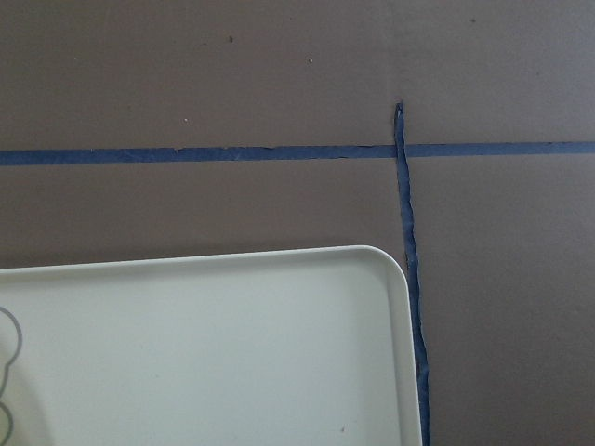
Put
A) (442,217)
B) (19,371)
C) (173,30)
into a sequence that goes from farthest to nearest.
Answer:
(442,217)
(173,30)
(19,371)

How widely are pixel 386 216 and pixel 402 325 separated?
81mm

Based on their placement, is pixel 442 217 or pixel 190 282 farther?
pixel 442 217

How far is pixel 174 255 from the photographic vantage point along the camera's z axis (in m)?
0.29

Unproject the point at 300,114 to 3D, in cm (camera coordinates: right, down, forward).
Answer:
(0.2, -8.2, 32.1)

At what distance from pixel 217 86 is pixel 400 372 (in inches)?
9.57

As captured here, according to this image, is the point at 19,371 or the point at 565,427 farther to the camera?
the point at 565,427

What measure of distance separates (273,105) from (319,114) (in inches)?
1.37

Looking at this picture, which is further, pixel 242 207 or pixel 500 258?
pixel 500 258

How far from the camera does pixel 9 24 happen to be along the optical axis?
28.5 cm

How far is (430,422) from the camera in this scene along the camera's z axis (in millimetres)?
314

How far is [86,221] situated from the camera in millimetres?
281

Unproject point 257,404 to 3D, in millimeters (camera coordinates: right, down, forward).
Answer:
(-27, 120, 288)

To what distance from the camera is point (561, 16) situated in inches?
15.08

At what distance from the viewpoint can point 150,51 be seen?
30.3cm

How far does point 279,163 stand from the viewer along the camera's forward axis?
1.026ft

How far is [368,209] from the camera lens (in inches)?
12.73

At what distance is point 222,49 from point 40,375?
0.25 m

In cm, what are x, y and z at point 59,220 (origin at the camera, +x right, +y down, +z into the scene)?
(-15.3, -0.3, 27.7)

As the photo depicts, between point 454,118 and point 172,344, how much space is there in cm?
27.2

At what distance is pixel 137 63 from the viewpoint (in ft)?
0.98

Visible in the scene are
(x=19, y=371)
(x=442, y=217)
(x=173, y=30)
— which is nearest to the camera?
(x=19, y=371)

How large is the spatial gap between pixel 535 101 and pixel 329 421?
12.13 inches
